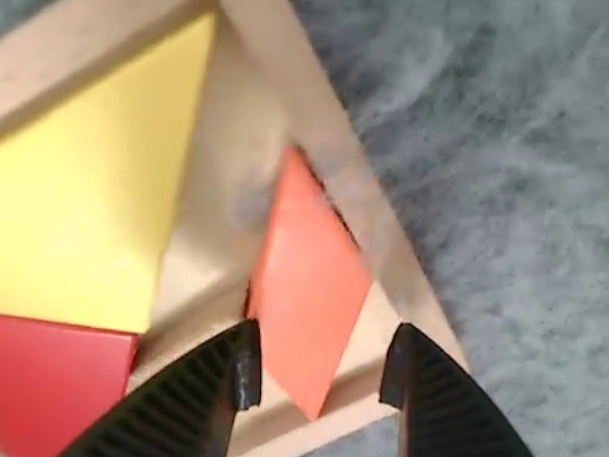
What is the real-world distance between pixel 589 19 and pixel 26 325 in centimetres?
13.0

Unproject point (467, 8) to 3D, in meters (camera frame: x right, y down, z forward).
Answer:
(0.030, -0.041, 0.107)

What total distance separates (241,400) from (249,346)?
11 mm

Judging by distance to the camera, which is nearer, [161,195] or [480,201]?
[161,195]

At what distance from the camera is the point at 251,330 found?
122mm

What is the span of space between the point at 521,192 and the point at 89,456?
10.3 cm

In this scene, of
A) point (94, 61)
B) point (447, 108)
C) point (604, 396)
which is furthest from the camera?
point (604, 396)

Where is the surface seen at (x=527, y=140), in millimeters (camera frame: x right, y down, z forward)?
(48, -19, 122)

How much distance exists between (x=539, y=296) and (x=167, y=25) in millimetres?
111

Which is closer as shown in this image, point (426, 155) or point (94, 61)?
point (94, 61)

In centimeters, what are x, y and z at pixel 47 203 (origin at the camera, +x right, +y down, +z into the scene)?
(-4.8, -0.5, 10.6)

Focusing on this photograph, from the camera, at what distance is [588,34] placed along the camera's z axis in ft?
0.37

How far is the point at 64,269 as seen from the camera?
0.370ft

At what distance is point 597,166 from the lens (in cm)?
12.8

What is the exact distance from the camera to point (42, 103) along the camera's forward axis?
0.10 m

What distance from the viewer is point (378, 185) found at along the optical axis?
0.12 m

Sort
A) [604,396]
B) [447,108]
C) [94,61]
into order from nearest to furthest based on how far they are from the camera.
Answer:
[94,61] → [447,108] → [604,396]

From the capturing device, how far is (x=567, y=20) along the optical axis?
110mm

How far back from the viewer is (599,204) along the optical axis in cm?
13.3

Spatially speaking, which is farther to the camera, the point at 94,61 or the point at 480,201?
the point at 480,201

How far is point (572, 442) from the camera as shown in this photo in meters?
0.18

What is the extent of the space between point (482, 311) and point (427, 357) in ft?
0.13

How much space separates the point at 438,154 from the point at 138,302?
0.07 meters
